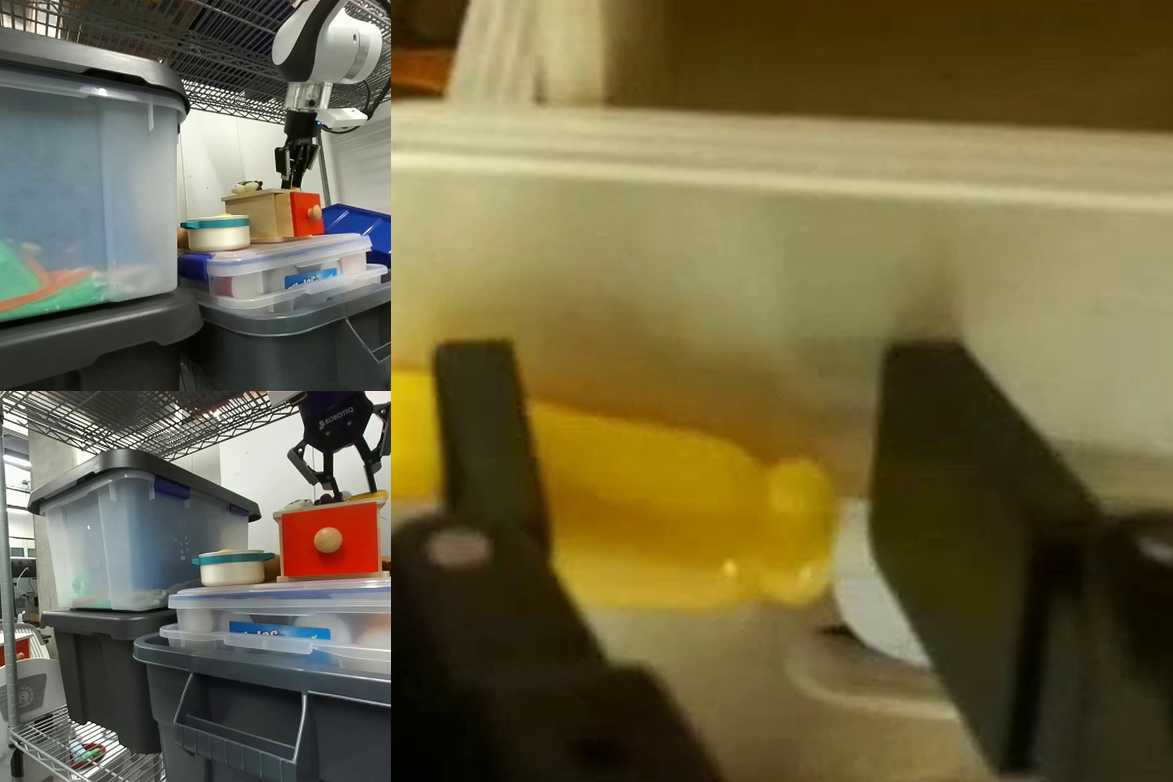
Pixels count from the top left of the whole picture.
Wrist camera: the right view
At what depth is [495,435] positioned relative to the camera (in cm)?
15.0

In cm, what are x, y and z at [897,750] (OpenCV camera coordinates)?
(1.1, 3.6, 19.4)

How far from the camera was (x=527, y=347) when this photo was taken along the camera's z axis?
16.6 cm

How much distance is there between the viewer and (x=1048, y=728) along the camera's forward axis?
0.388 ft

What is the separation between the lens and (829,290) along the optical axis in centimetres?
16.0

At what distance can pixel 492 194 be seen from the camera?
0.153 m

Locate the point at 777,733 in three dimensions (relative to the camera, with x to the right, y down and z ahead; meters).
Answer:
(-0.001, 0.035, 0.194)

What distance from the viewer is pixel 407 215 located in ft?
0.510

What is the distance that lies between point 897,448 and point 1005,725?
1.14 inches

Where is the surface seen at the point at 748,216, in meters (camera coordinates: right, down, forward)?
(-0.003, -0.014, 0.154)

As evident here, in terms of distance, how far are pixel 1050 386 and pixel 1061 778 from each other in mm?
59

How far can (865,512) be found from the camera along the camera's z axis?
0.172 m

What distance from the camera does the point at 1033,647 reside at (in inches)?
4.85

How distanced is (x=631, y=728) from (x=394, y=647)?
0.083 ft

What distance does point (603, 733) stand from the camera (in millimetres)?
99
